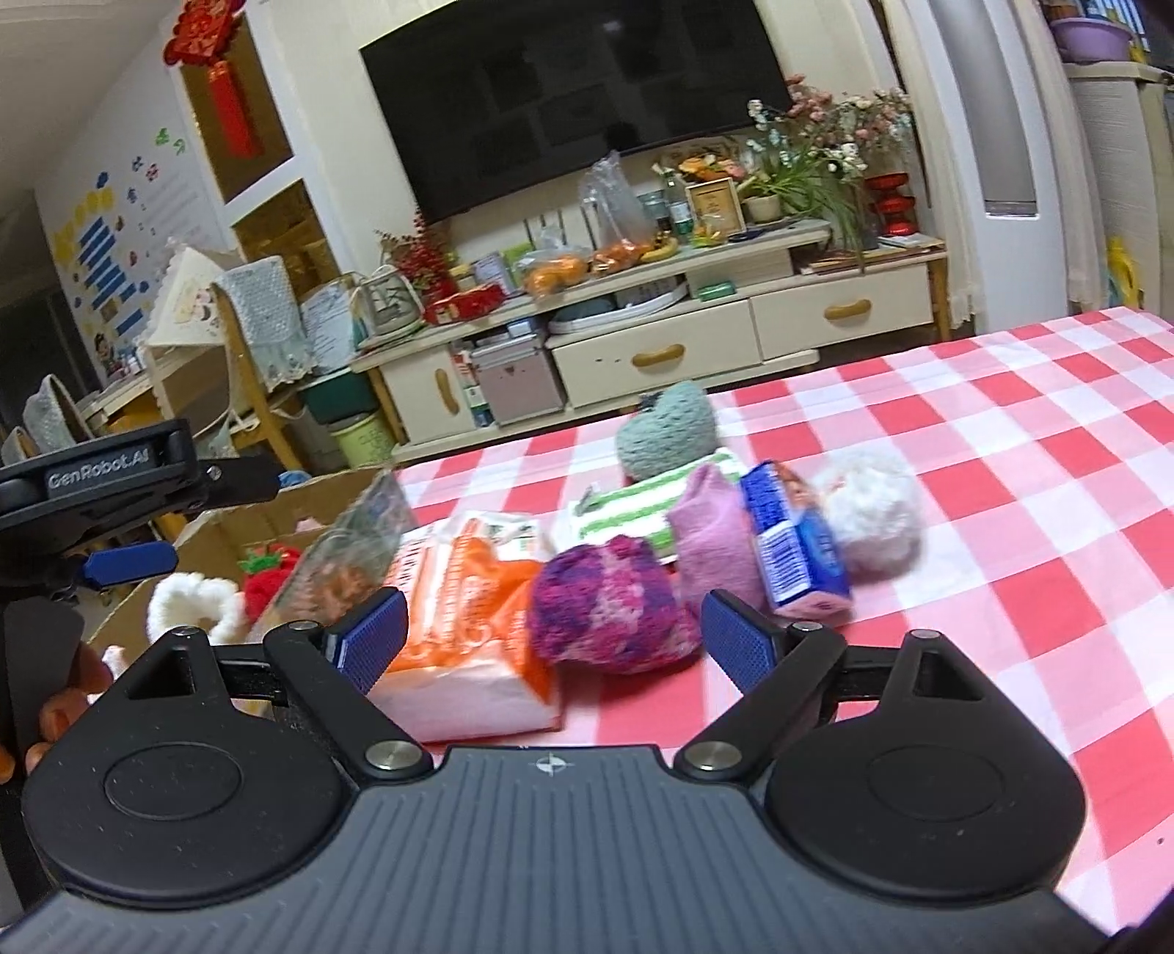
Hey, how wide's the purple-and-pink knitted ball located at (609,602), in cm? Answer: I'd say 7.0 cm.
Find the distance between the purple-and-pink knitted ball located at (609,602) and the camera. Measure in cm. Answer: 23.8 cm.
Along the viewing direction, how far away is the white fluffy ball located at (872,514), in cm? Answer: Around 23.3 cm.
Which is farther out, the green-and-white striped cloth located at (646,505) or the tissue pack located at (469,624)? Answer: My answer is the green-and-white striped cloth.
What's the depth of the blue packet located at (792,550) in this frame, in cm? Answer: The depth is 21.6 cm.
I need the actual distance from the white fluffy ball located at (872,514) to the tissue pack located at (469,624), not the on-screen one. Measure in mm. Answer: Roughly 198 mm in a straight line.
